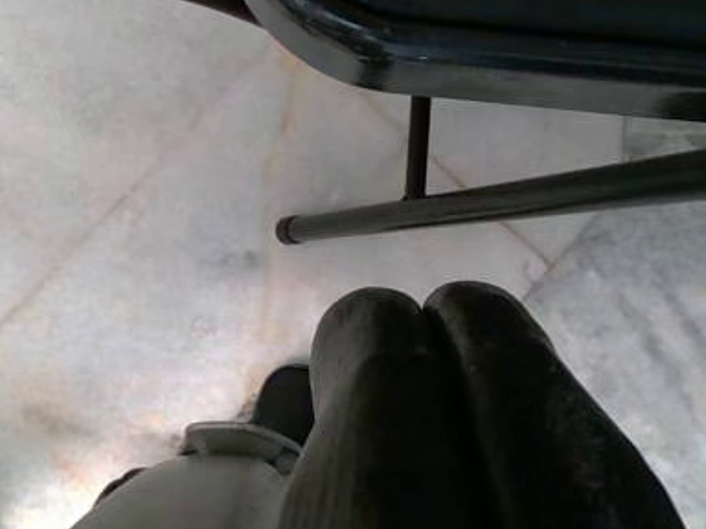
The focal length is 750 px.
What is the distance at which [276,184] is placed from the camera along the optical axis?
0.631 meters

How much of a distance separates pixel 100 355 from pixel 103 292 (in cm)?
5.3

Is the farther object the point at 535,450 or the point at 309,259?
the point at 309,259

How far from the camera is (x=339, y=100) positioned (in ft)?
2.077

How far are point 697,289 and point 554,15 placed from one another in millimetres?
512

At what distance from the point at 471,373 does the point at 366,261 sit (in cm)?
56.0

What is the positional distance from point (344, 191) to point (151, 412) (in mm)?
247

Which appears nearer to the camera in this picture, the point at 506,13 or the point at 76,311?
the point at 506,13

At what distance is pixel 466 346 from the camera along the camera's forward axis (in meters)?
0.079

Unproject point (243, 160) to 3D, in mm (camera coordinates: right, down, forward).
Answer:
(-93, -87, 630)

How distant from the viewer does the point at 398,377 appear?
72 mm

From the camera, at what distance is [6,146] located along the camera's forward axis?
0.615 m

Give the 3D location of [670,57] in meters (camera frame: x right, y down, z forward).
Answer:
(0.088, -0.057, 0.208)

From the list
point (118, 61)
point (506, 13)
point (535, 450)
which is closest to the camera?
point (535, 450)

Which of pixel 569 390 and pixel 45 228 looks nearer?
pixel 569 390

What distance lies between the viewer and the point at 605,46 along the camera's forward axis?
8.21 inches

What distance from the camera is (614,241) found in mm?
647

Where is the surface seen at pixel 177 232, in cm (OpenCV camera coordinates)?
(-14.9, -2.7, 62.8)

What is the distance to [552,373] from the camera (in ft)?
0.237

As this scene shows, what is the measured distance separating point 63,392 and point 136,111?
0.244 metres

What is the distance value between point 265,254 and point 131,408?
17.2 cm

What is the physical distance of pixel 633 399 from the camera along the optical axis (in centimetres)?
64.4

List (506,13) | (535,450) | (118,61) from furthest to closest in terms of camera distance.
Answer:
(118,61), (506,13), (535,450)
